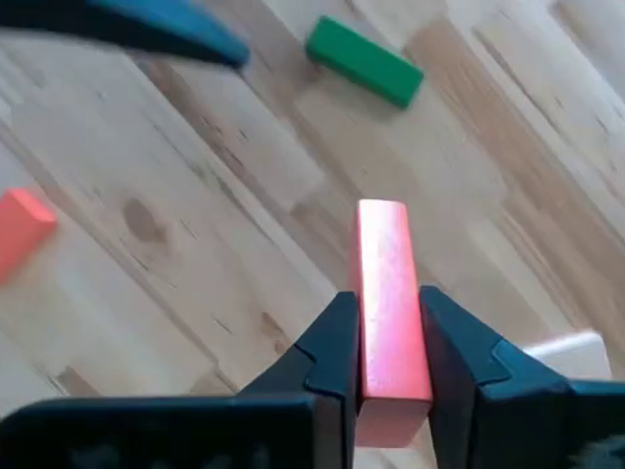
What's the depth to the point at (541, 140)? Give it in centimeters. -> around 26.7 centimeters
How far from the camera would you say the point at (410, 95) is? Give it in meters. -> around 0.257 meters
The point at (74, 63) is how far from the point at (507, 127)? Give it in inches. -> around 11.2 inches
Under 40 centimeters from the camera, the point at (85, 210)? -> yes
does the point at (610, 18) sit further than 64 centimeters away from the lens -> no
